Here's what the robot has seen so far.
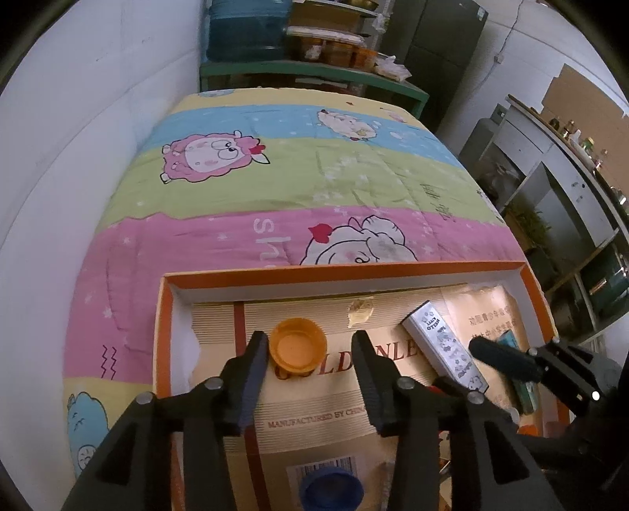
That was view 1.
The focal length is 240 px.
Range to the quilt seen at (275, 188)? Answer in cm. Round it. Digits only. 20
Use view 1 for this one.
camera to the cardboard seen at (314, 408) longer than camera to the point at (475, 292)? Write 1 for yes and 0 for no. 0
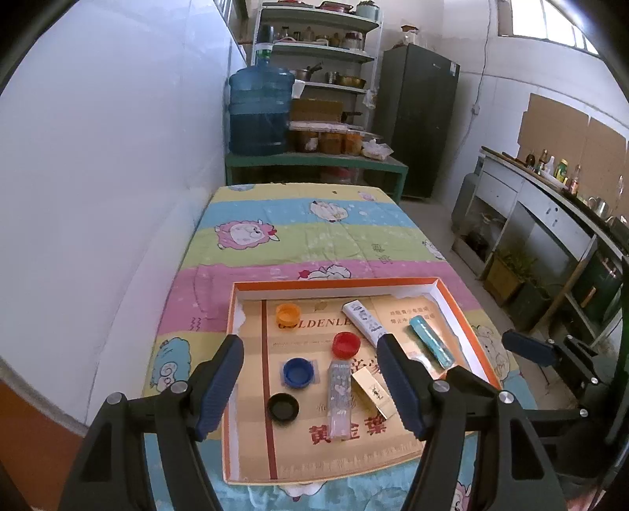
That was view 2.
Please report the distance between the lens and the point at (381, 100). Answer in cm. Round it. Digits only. 163
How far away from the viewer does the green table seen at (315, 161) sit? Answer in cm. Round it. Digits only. 92
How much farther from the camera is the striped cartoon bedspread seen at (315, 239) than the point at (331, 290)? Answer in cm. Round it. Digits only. 12
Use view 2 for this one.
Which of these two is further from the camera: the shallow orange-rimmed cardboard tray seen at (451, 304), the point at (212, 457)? shallow orange-rimmed cardboard tray seen at (451, 304)
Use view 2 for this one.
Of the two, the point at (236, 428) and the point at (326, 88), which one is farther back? point at (326, 88)
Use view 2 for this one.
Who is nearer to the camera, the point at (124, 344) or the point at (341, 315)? point at (124, 344)
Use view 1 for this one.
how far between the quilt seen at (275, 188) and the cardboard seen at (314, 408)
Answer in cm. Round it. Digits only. 17
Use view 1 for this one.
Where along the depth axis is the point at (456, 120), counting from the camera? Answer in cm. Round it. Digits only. 151
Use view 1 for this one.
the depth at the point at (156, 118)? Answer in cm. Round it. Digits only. 27
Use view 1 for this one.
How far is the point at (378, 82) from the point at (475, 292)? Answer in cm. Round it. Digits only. 80
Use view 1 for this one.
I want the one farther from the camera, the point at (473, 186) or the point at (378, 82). point at (378, 82)
